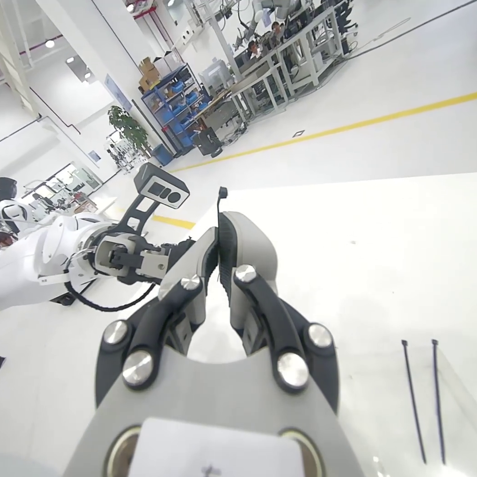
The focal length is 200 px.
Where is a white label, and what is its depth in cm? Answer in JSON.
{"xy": [172, 450], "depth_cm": 4.5}
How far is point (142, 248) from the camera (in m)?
0.20
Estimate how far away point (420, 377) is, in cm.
21.6
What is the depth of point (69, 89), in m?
5.69
